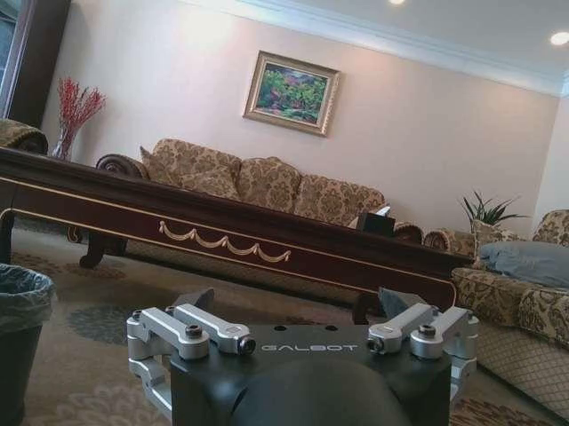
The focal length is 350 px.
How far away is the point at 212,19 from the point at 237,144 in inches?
47.12

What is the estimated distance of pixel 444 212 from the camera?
10.867 feet

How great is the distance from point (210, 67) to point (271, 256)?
2630mm

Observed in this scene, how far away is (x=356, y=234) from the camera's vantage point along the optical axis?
3.796ft

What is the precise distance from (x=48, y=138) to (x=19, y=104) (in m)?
0.368

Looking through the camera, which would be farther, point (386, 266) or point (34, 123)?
point (34, 123)

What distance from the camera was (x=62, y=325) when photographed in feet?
3.566

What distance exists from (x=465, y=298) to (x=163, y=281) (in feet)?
5.136

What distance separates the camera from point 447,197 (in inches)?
130.62

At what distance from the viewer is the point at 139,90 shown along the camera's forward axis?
3.212 m

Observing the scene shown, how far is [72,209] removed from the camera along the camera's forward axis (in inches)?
45.58

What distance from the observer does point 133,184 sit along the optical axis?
1.127 meters

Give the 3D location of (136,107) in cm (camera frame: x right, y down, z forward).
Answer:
(-133.5, -99.7, 321.0)

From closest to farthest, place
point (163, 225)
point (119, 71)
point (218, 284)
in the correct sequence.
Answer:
point (163, 225) < point (218, 284) < point (119, 71)

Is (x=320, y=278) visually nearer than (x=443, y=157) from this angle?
Yes

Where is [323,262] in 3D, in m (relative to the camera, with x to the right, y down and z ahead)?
(0.145, 0.161, 1.195)

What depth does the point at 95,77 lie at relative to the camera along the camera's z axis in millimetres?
3195

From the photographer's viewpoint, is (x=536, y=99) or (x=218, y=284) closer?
(x=218, y=284)

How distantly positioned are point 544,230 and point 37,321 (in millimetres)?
2557

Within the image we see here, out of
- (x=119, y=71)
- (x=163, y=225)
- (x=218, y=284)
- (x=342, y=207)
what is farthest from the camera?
(x=119, y=71)

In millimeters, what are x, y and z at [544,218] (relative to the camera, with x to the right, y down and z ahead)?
(1657, 22, 2172)

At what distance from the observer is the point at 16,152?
1.106 m

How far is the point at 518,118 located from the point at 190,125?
3.164 metres
